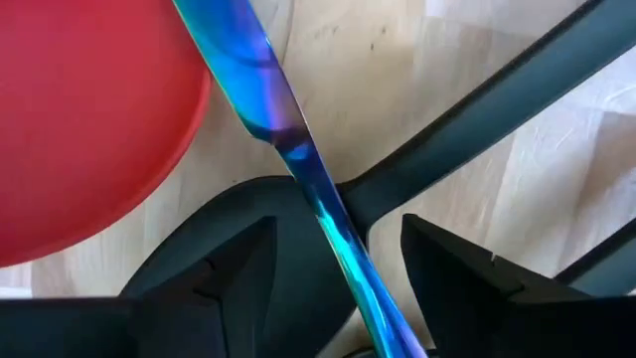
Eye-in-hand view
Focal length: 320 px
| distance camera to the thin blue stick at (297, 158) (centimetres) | 11.6 |
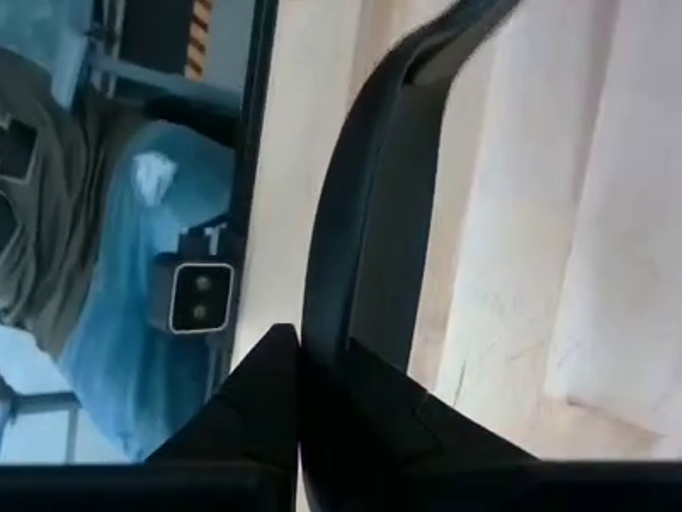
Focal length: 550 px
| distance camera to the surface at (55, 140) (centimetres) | 72.3 |
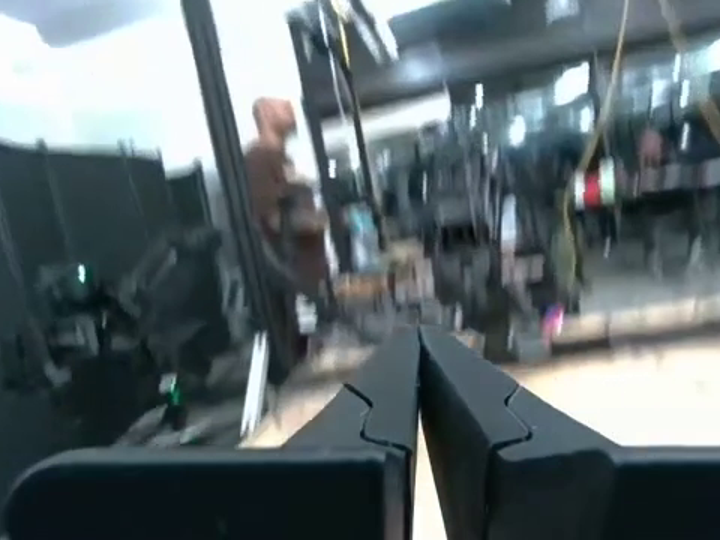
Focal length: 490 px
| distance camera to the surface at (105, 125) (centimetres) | 335.1 |
